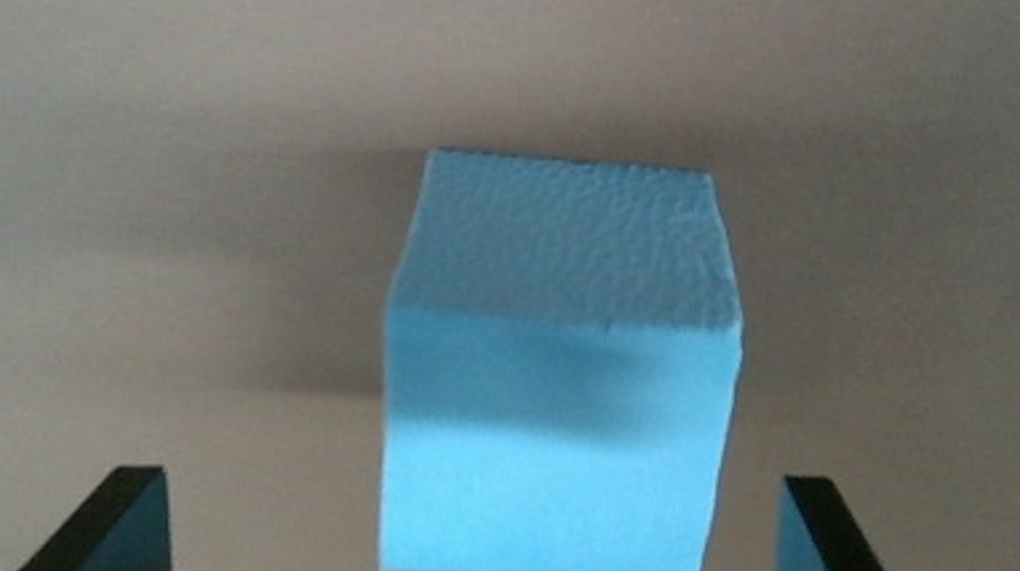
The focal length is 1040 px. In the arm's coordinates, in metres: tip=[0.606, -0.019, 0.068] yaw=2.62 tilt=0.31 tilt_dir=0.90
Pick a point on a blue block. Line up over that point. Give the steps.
Blue block: pixel (564, 305)
Where the gripper would land: (478, 506)
Gap right in the picture ≈ 0.014 m
Gap up in the picture ≈ 0.034 m
Picture right, in the arm's axes = (cos(yaw), sin(yaw)) = (cos(2.62), sin(2.62)) = (-0.867, 0.498)
Picture up, in the arm's axes = (-sin(yaw), cos(yaw)) = (-0.498, -0.867)
Move = gap right × picture right + gap up × picture up = 0.014 × (-0.867, 0.498) + 0.034 × (-0.498, -0.867) = (-0.029, -0.023) m
Target = tip + move = (0.606, -0.019) + (-0.029, -0.023) = (0.577, -0.042) m
Length of the move = √((-0.029)² + (-0.023)²) = 0.037 m
Lined up already (within 0.02 m)? 0.037 ≥ 0.02, so no
